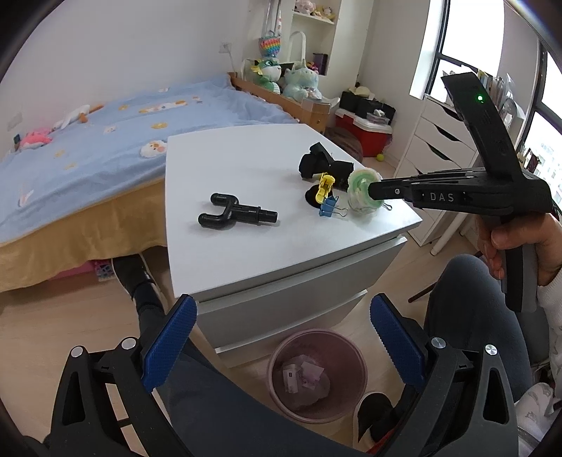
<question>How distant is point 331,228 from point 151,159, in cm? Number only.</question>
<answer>46.5</answer>
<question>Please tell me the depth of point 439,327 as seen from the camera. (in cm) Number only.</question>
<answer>26.9</answer>
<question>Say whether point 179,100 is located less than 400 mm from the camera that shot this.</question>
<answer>No.</answer>
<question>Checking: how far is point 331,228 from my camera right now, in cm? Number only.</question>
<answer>24.7</answer>
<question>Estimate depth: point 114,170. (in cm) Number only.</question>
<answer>39.9</answer>
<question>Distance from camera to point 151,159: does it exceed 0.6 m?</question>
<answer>No.</answer>
